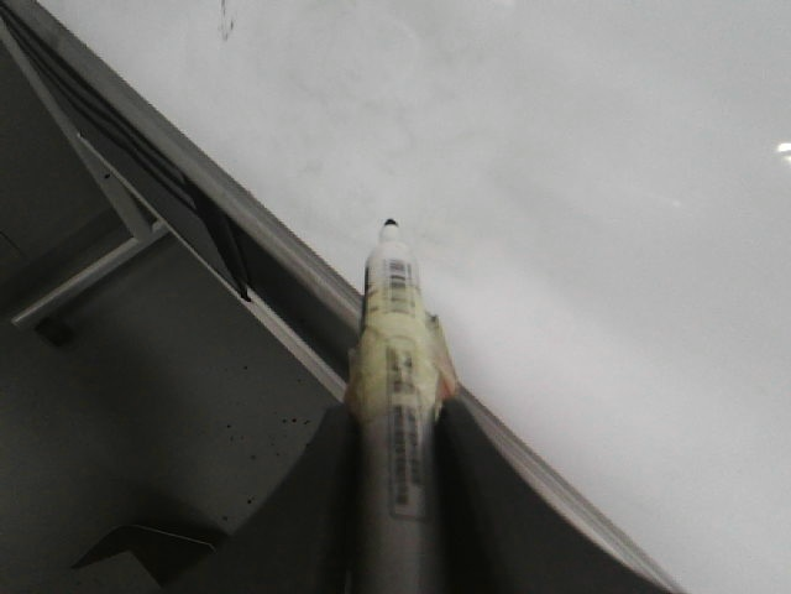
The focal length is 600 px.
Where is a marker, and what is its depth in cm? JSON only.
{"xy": [402, 376], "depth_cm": 11.6}
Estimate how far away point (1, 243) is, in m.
1.14
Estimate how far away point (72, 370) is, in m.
1.20
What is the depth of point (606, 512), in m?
0.26
